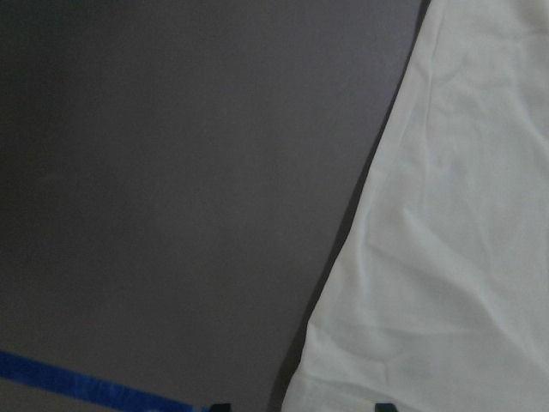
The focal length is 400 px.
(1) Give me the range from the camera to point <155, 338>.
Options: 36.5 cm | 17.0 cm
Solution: 17.0 cm
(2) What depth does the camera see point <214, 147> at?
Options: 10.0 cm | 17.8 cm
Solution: 17.8 cm
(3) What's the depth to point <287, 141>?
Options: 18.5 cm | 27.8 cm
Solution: 18.5 cm
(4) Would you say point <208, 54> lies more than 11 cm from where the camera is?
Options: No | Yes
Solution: Yes
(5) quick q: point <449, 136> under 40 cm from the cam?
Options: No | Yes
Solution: Yes
